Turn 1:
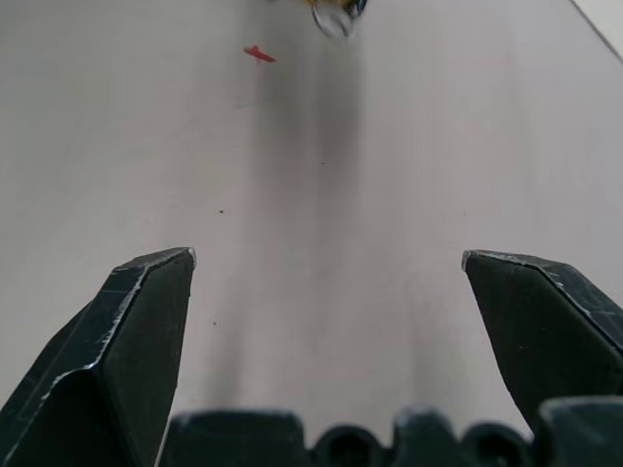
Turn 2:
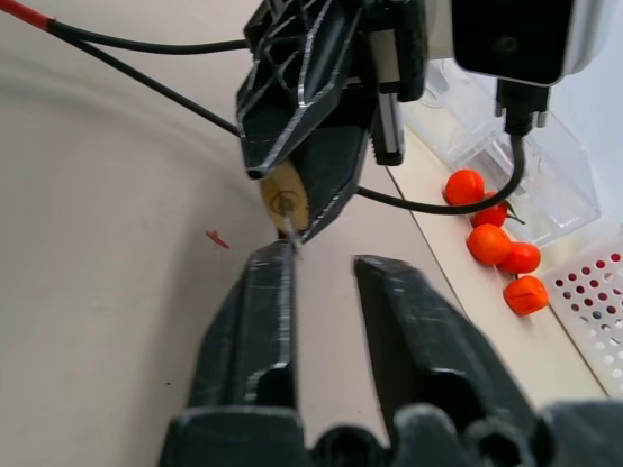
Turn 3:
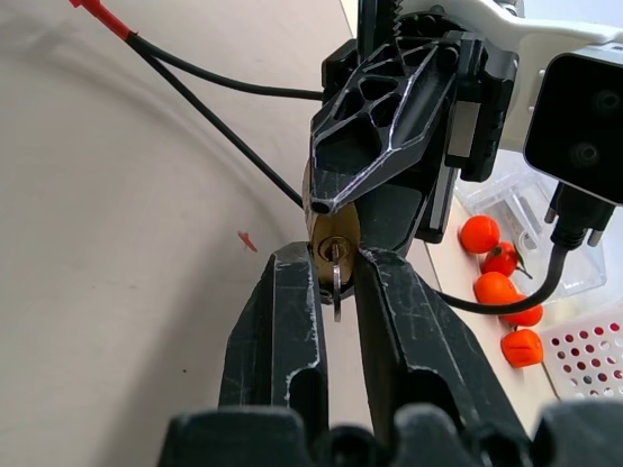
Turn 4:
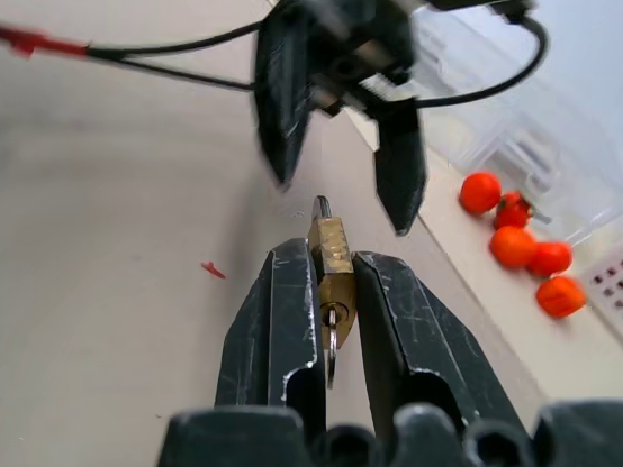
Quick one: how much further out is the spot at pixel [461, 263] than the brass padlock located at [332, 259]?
About 296 mm.
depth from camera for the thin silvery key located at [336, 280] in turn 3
About 98 mm.
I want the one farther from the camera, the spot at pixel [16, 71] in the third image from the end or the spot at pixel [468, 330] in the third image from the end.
The spot at pixel [16, 71] in the third image from the end.
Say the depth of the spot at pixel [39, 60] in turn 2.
About 226 mm.
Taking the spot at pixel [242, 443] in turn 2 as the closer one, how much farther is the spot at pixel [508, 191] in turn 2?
About 167 mm.
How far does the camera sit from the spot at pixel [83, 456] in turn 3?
About 148 mm.
